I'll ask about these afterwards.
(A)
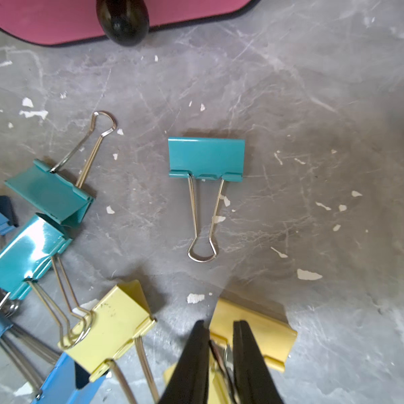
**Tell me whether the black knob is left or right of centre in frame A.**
left

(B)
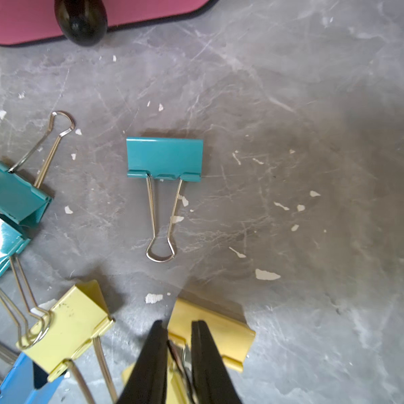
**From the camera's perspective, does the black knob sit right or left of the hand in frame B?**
left

